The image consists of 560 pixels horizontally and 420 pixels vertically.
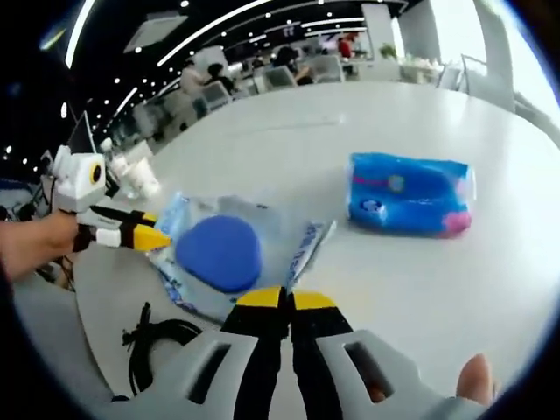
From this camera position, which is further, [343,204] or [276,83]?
[276,83]

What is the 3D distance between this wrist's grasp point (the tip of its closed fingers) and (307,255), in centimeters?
2.1

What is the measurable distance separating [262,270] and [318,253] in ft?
0.17

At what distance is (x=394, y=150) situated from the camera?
229 millimetres

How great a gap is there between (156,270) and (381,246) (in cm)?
24.9

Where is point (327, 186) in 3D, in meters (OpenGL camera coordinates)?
(0.051, 0.023, -0.210)

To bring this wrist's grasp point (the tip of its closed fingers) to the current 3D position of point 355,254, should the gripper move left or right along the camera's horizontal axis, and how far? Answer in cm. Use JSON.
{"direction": "right", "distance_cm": 4.8}

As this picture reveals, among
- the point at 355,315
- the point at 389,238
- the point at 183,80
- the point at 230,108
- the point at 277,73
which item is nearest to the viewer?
the point at 355,315

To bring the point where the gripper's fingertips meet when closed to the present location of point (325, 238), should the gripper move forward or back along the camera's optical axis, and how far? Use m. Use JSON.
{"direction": "forward", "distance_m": 0.025}

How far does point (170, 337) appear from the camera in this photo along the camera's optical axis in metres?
0.11

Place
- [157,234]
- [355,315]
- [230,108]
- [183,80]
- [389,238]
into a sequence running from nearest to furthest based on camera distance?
1. [355,315]
2. [389,238]
3. [157,234]
4. [230,108]
5. [183,80]

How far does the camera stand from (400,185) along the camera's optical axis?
0.15 metres

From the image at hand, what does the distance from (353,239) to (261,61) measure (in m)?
3.86

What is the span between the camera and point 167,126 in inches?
156.39

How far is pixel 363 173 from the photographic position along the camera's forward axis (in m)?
0.16

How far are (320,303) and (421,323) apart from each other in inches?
3.25

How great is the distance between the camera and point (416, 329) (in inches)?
3.22

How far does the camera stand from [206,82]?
2278 mm

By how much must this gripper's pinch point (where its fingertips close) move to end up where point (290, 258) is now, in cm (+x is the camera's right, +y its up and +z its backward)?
(-0.5, 1.2, -2.3)

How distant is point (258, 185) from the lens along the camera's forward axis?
0.25m

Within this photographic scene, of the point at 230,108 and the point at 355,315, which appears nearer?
the point at 355,315

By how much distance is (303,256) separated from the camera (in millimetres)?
138

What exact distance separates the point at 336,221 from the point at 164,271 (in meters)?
0.19

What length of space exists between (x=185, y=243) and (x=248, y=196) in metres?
0.10

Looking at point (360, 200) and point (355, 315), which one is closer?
point (355, 315)

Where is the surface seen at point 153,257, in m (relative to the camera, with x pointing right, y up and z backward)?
(-0.160, -0.063, -0.181)

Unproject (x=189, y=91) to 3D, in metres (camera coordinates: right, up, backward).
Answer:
(-1.617, 1.978, -2.446)
